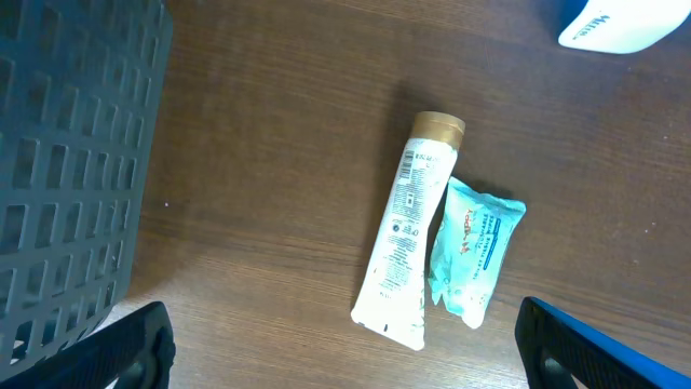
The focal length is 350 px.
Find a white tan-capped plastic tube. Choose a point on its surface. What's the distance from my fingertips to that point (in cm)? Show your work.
Where the fingertips would meet: pixel (343, 319), depth: about 9.5 cm
White tan-capped plastic tube: pixel (390, 304), depth: about 32.4 cm
Forward = object depth - fingertip depth = 32.4 - 9.5 = 22.9 cm
Right of the fingertips: about 4.1 cm
Down from the fingertips: about 6.7 cm
Distance = sqrt(forward^2 + right^2 + down^2) = sqrt(22.9^2 + 4.1^2 + 6.7^2) = 24.2 cm
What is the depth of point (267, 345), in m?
0.353
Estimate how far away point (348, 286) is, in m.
0.355
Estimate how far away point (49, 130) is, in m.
0.197
